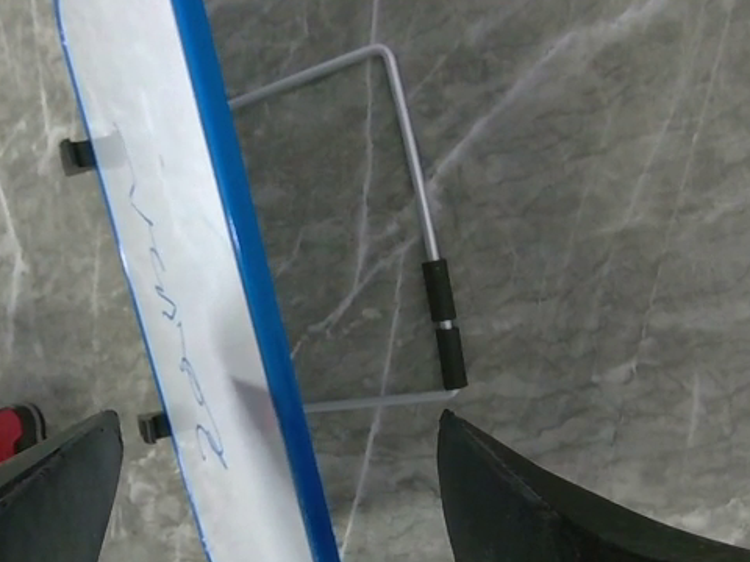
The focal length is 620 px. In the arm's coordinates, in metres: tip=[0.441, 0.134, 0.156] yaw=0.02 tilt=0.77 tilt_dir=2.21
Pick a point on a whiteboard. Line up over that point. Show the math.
Whiteboard: pixel (138, 42)
Going straight down, the gripper lands at: (276, 427)
Error right in the image ≈ -0.046 m
Error up in the image ≈ 0.092 m
Image right, in the arm's axes = (cos(yaw), sin(yaw)) = (cos(0.02), sin(0.02)) = (1.000, 0.020)
Image up, in the arm's axes = (-sin(yaw), cos(yaw)) = (-0.020, 1.000)
Move = error right · image right + error up · image up = -0.046 · (1.000, 0.020) + 0.092 · (-0.020, 1.000) = (-0.048, 0.091) m
Goal = tip + move = (0.441, 0.134) + (-0.048, 0.091) = (0.393, 0.225) m
Length of the move = √((-0.048)² + 0.091²) = 0.103 m
Lined up already (within 0.02 m)? 0.103 ≥ 0.02, so no
